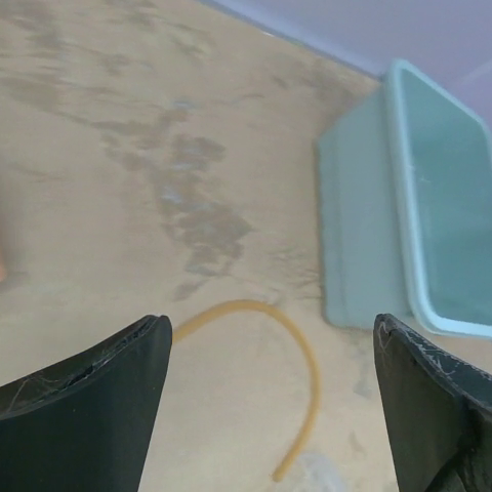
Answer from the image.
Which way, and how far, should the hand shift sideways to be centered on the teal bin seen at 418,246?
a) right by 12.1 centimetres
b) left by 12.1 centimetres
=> a
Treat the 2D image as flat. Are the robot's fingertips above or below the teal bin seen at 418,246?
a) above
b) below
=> b
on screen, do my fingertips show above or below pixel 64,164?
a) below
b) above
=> a
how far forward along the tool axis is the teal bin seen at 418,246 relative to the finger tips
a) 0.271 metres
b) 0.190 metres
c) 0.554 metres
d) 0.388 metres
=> b
